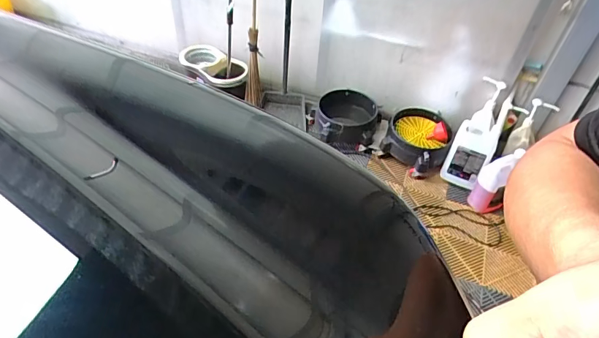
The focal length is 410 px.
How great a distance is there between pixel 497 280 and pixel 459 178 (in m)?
0.44

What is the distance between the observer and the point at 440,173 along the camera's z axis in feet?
5.99

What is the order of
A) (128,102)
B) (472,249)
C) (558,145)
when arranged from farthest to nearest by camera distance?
(472,249) → (128,102) → (558,145)

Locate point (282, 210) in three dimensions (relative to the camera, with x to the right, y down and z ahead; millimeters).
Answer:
(-34, 83, 814)

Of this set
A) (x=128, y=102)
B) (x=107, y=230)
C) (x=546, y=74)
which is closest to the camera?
(x=107, y=230)

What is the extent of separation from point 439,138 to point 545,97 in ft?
1.37

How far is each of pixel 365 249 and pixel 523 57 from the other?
1083 millimetres

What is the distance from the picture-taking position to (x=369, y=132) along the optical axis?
6.354 feet

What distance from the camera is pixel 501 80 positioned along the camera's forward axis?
62.06 inches

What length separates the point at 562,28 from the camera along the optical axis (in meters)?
1.41

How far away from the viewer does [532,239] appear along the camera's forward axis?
0.818 feet

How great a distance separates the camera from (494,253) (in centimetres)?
163.3

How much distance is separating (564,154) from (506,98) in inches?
58.22

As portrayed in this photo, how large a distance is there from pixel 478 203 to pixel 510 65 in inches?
22.17

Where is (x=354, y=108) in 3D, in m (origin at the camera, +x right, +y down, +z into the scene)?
(0.271, -0.296, 1.996)

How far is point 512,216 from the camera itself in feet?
0.98

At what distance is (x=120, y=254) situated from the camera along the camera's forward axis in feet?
0.73

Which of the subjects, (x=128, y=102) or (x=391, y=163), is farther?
(x=391, y=163)

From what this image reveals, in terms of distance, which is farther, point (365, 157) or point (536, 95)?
point (365, 157)

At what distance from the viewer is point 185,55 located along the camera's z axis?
2410 mm

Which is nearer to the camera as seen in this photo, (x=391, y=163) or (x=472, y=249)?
(x=472, y=249)

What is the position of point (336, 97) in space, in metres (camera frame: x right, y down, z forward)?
(0.188, -0.362, 2.068)

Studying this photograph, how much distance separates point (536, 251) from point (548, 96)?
62.20 inches
